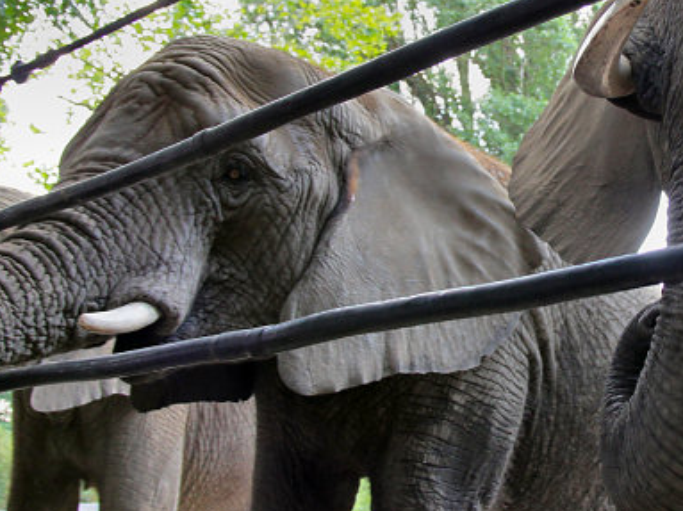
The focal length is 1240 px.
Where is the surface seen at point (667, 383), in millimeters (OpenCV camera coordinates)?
(424, 168, 1582)

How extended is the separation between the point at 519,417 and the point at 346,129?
0.88 m

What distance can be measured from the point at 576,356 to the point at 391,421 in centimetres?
89

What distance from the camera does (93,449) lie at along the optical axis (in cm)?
522

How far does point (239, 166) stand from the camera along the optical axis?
3.00 meters

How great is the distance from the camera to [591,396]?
12.4ft

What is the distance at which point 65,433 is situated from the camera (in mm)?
5280

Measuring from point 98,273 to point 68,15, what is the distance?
4348 mm

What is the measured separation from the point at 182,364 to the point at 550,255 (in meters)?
2.27

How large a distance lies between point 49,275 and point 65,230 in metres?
0.15

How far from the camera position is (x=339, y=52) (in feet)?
33.9

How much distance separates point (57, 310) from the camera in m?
2.53

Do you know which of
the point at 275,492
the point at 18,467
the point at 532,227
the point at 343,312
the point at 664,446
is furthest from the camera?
the point at 18,467

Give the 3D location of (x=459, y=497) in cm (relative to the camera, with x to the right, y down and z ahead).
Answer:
(29, 59, 301)

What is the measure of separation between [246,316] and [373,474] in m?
0.51

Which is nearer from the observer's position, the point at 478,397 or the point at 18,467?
the point at 478,397

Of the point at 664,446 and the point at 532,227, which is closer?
the point at 664,446

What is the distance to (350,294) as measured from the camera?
303 centimetres

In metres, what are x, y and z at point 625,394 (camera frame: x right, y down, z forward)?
(0.43, 0.21, 1.86)

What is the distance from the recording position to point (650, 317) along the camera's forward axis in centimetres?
188

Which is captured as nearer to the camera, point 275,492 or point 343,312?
point 343,312

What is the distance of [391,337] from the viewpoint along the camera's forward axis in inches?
115

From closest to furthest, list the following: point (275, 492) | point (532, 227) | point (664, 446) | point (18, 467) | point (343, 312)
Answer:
point (343, 312) < point (664, 446) < point (532, 227) < point (275, 492) < point (18, 467)
